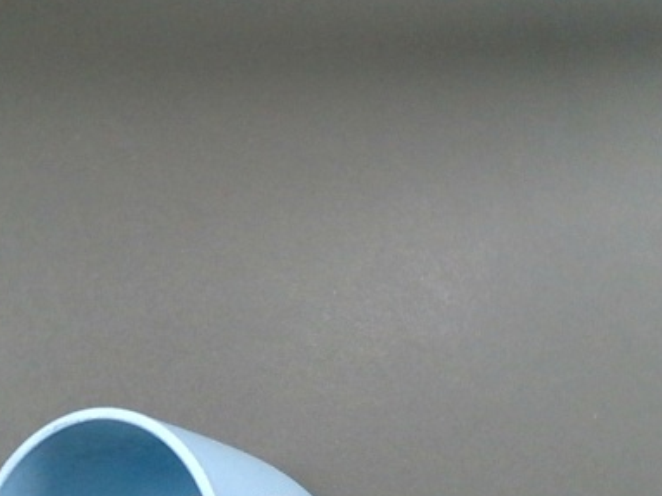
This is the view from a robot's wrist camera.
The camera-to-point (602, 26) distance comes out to 18.7 in.
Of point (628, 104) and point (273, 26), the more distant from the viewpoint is point (628, 104).
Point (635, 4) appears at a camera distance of 19.8 in.
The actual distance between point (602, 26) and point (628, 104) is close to 2.4 in.
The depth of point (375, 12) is 15.6 in.
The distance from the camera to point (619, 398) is 13.7 in.
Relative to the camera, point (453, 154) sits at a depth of 14.7 in.
